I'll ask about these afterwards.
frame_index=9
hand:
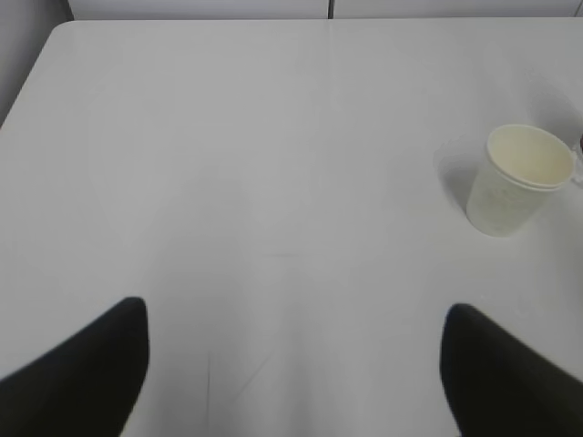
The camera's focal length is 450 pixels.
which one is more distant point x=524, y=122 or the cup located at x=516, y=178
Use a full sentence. Seen from the camera, of point x=524, y=122 and the cup located at x=516, y=178 the further one is point x=524, y=122.
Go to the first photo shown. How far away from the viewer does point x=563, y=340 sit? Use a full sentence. From where the picture was taken, point x=563, y=340 is about 36.4 centimetres away.
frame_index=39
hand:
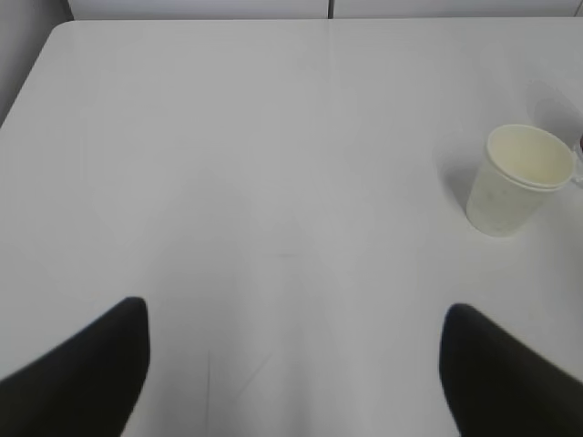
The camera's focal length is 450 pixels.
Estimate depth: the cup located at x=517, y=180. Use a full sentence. Relative to the camera, the cup located at x=517, y=180 sits at a depth of 36.6 centimetres.
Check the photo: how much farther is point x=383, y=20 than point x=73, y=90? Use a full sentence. From the viewpoint, point x=383, y=20 is farther than point x=73, y=90 by approximately 12.8 centimetres.
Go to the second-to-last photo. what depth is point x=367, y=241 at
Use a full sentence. Point x=367, y=241 lies at roughly 42.5 centimetres from the camera.
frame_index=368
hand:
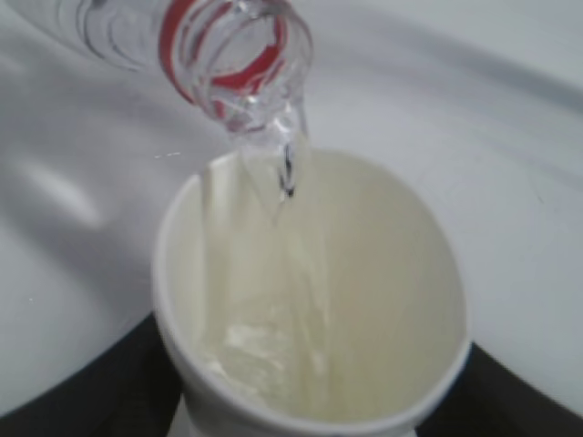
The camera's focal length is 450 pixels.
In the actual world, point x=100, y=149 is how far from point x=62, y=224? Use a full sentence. Going straight from point x=100, y=149 to point x=62, y=224 covers 5.0 centimetres.
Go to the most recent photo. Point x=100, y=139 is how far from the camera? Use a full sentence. The depth of point x=100, y=139 is 23.4 centimetres.
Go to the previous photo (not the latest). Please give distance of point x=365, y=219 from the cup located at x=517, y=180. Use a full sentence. Taking depth into account, point x=365, y=219 and the cup located at x=517, y=180 are 13.9 centimetres apart.
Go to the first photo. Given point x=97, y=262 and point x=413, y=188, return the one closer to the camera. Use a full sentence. In the depth comparison of point x=97, y=262 and point x=413, y=188, the closer one is point x=97, y=262.
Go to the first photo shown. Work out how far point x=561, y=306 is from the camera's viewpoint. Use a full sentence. The range from the camera to point x=561, y=306 is 38.3 centimetres.
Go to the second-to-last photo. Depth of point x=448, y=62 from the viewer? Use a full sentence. The camera sees point x=448, y=62 at a depth of 62.4 centimetres.
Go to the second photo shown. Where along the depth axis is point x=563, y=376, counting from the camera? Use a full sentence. Seen from the camera, point x=563, y=376 lies at a depth of 8.5 centimetres.
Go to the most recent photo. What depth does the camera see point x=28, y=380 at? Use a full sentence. Point x=28, y=380 lies at roughly 15.1 centimetres from the camera.
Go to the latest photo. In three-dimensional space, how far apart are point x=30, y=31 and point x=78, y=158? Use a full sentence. Point x=78, y=158 lies at a distance from point x=30, y=31 of about 11.3 centimetres.
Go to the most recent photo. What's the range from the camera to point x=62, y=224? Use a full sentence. Point x=62, y=224 has a depth from the camera of 19.5 centimetres.
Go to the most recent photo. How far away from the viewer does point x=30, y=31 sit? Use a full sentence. Point x=30, y=31 appears at a camera distance of 27.5 centimetres.
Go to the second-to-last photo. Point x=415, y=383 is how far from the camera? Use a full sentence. In camera coordinates, point x=415, y=383 has a depth of 34.0 centimetres.
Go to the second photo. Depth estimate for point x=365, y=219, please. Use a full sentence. The z-distance from the camera to point x=365, y=219 is 44.2 centimetres.
